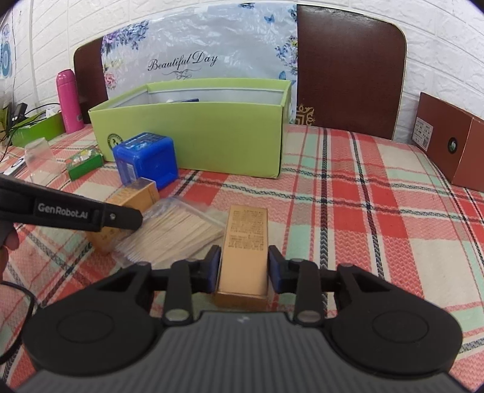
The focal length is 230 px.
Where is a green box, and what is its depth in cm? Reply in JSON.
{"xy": [232, 131], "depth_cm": 23.2}
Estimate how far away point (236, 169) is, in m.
0.262
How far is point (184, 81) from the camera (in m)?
0.359
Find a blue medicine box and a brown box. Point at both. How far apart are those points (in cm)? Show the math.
Blue medicine box: at (147, 156), depth ~ 21.4 cm
Brown box: at (242, 277), depth ~ 11.8 cm
Gap in the image plane ~ 13.0 cm
Depth gap = 21.4 - 11.8 = 9.6 cm
Total distance = sqrt(gap in the image plane**2 + depth gap**2) = sqrt(13.0**2 + 9.6**2) = 16.2 cm
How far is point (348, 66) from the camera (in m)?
0.328
